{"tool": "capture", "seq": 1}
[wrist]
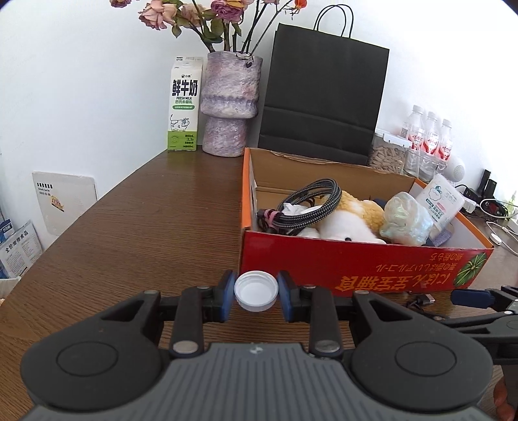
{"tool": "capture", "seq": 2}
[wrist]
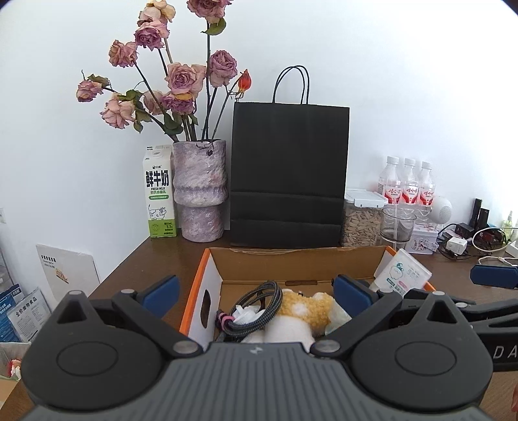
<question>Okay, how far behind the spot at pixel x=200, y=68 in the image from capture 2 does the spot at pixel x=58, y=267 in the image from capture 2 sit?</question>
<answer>0.413m, approximately.</answer>
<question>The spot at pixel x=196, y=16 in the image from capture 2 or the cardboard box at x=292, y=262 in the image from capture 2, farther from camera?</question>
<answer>Farther: the spot at pixel x=196, y=16 in the image from capture 2</answer>
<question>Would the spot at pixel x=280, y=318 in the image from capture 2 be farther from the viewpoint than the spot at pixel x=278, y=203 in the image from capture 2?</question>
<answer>no</answer>
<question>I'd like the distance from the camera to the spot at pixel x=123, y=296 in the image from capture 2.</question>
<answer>Depth: 0.085m.</answer>
